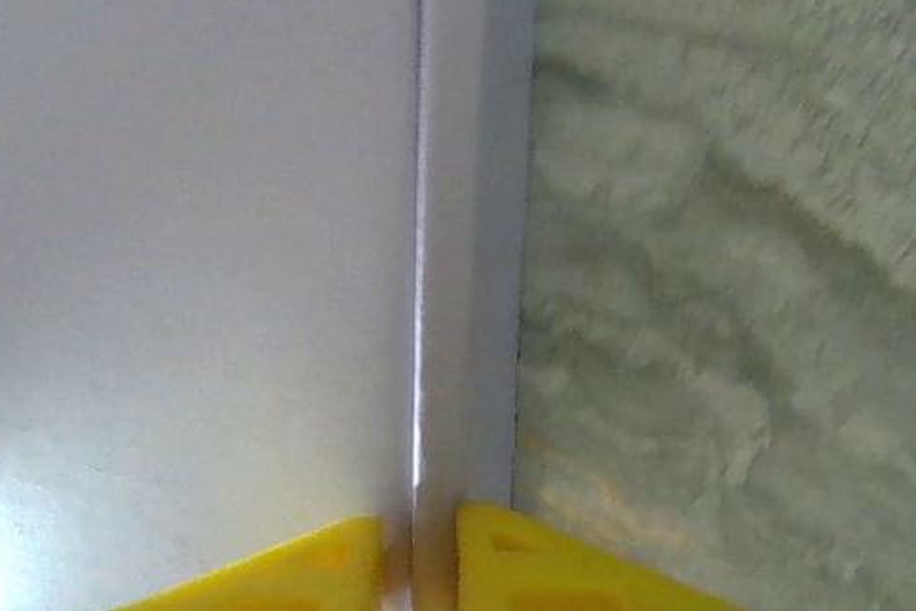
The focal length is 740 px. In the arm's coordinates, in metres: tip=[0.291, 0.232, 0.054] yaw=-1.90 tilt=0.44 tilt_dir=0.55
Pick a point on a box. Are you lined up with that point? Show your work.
Box: pixel (165, 139)
Spot straight below the gripper: (442, 504)
Error right in the image ≈ -0.048 m
Error up in the image ≈ 0.052 m
Image right, in the arm's axes = (cos(yaw), sin(yaw)) = (cos(-1.90), sin(-1.90)) = (-0.323, -0.946)
Image up, in the arm's axes = (-sin(yaw), cos(yaw)) = (0.946, -0.323)
Move = error right × image right + error up × image up = -0.048 × (-0.323, -0.946) + 0.052 × (0.946, -0.323) = (0.065, 0.029) m
Target = tip + move = (0.291, 0.232) + (0.065, 0.029) = (0.356, 0.261) m
Distance to move = √(0.065² + 0.029²) = 0.071 m
Lined up (within 0.02 m)? 0.071 ≥ 0.02, so no
